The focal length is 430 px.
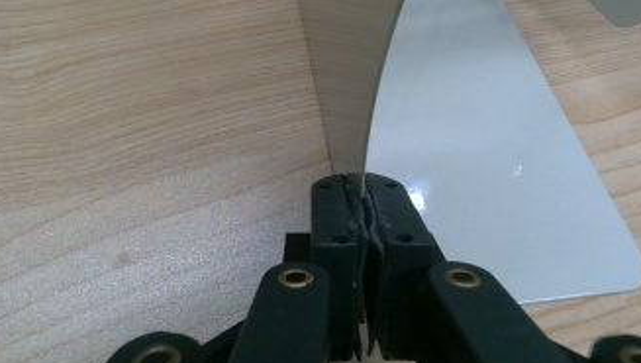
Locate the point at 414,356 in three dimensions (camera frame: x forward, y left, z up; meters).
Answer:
(0.076, -0.017, -0.031)

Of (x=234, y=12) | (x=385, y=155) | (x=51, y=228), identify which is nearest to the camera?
(x=51, y=228)

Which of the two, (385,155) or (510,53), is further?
(510,53)

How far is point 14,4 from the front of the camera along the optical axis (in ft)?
0.474

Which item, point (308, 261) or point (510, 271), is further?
point (510, 271)

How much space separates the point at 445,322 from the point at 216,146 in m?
0.085

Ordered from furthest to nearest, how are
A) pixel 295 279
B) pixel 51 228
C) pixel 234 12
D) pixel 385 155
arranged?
pixel 234 12 → pixel 385 155 → pixel 51 228 → pixel 295 279

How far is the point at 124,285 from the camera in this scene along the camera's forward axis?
0.327 feet

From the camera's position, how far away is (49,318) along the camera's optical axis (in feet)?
0.307

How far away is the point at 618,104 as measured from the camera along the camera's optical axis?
0.158 metres

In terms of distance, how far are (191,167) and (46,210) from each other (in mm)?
38

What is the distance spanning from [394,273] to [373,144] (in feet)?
0.210

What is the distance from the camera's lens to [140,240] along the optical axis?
106 millimetres

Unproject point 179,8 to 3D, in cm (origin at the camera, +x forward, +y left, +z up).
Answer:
(15.4, 5.1, 6.3)

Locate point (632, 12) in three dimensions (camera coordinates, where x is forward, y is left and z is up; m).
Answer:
(0.182, -0.132, 0.071)

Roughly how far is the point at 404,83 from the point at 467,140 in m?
0.030

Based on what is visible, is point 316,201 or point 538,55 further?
point 538,55

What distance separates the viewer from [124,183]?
114mm

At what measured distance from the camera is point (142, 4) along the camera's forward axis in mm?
153

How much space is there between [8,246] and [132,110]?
49 mm

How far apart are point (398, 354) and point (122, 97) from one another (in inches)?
4.25

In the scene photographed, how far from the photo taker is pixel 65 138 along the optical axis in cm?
11.9

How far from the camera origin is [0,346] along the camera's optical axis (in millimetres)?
89
